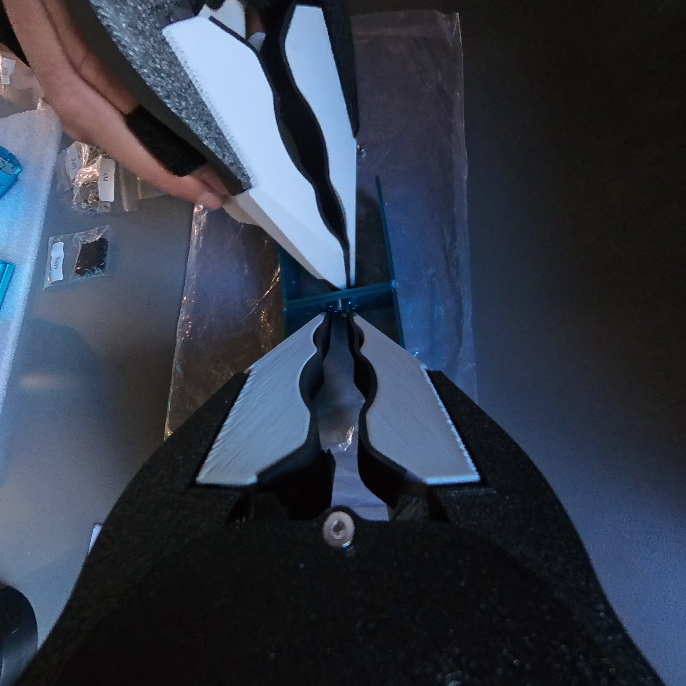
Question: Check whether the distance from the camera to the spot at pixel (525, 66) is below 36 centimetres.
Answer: Yes.

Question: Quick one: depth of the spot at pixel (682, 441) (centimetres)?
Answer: 12.0 centimetres.

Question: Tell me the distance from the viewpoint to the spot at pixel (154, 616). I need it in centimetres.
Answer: 4.2 centimetres.

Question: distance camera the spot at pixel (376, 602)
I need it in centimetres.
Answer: 4.3 centimetres.

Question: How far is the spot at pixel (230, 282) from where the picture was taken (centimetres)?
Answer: 18.3 centimetres.

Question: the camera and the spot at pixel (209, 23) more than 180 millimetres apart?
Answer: No.

